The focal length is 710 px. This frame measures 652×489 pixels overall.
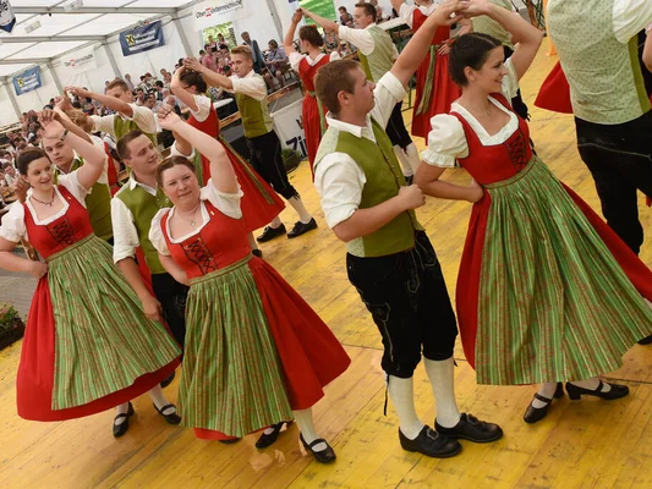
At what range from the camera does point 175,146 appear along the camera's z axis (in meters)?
3.93

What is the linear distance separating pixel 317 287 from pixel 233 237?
168cm

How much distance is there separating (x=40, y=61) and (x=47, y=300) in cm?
1883

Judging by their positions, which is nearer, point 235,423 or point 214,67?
point 235,423

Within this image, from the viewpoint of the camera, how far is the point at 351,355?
125 inches

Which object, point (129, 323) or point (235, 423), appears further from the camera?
point (129, 323)

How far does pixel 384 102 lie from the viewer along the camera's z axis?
2250 millimetres

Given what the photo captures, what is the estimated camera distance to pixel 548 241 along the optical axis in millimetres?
2107

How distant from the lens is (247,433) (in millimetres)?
2467

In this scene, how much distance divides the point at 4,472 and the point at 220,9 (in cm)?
1262

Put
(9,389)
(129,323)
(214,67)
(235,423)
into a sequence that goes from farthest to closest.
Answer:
1. (214,67)
2. (9,389)
3. (129,323)
4. (235,423)

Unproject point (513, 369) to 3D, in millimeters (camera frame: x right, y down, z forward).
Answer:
(572, 384, 2169)

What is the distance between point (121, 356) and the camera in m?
2.87

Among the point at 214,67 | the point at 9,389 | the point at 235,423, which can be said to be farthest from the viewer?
the point at 214,67

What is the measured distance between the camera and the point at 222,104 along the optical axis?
28.4ft

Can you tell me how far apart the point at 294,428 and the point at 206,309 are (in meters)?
0.72

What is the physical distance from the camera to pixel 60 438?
343cm

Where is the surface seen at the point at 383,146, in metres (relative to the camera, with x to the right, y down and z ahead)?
(0.17, -0.29, 2.09)

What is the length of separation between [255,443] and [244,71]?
8.62 feet

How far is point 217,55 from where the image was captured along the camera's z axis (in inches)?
511

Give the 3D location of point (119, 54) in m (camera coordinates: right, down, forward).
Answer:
(-5.11, -4.71, 17.46)

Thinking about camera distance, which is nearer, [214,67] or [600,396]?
[600,396]

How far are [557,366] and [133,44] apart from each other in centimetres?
1630
